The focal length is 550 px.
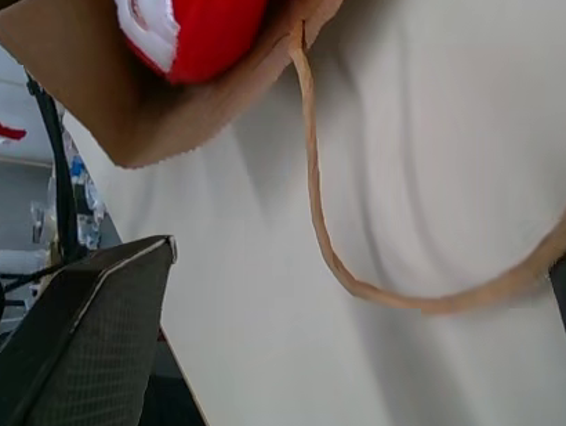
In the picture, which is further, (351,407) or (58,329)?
(351,407)

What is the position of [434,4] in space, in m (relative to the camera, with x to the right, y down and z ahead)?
(0.037, -0.051, 0.129)

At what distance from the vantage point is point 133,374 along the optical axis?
7.9cm

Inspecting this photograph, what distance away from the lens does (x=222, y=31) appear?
15.3 cm

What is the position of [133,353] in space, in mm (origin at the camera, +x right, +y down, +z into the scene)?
(-21, 20, 79)

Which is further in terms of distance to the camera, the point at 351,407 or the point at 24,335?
the point at 351,407

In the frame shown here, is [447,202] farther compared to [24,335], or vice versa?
[447,202]

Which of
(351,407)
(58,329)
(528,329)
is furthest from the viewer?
(351,407)

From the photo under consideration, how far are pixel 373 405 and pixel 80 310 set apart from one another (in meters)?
0.09

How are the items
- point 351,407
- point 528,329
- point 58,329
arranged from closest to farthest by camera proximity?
1. point 58,329
2. point 528,329
3. point 351,407

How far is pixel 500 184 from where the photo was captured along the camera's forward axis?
106 mm

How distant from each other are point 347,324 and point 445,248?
0.04m

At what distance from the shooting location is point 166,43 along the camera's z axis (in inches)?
6.12

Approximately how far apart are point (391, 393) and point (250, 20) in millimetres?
107

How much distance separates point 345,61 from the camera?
16.0 cm

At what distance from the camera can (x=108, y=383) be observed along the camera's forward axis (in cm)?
7.1

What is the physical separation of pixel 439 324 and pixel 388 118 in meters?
0.06

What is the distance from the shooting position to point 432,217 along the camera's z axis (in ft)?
0.41

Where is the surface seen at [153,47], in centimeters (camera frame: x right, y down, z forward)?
(-3.7, -4.8, 15.9)

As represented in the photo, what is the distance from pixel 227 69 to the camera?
0.17 metres

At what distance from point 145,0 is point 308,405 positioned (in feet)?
0.40

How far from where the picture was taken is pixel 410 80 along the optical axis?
0.14m
